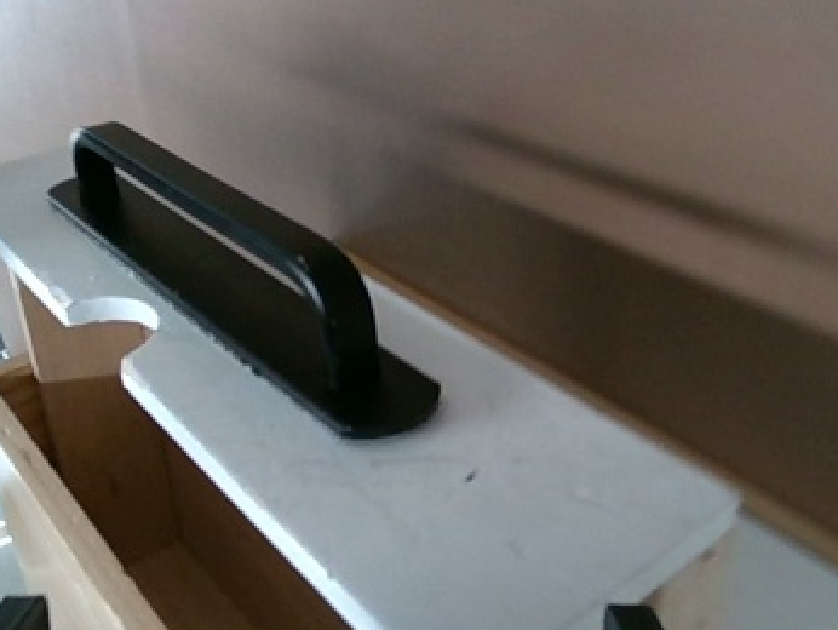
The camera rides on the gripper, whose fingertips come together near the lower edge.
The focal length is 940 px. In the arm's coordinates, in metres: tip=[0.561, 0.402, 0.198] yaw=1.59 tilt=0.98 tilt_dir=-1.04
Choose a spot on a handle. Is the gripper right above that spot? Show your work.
Handle: at (306, 342)
Spot straight below the gripper: (432, 560)
Error right in the image ~ -0.078 m
Error up in the image ~ -0.002 m
Image right, in the arm's axes = (cos(yaw), sin(yaw)) = (cos(1.59), sin(1.59)) = (-0.019, 1.000)
Image up, in the arm's axes = (-sin(yaw), cos(yaw)) = (-1.000, -0.019)
Move = error right * image right + error up * image up = -0.078 * (-0.019, 1.000) + (-0.002) * (-1.000, -0.019) = (0.003, -0.078) m
New position = tip + move = (0.561, 0.402) + (0.003, -0.078) = (0.564, 0.324) m
Length of the move = sqrt(0.003**2 + (-0.078)**2) = 0.078 m
Lined up (within 0.02 m)? 0.078 >= 0.02, so no
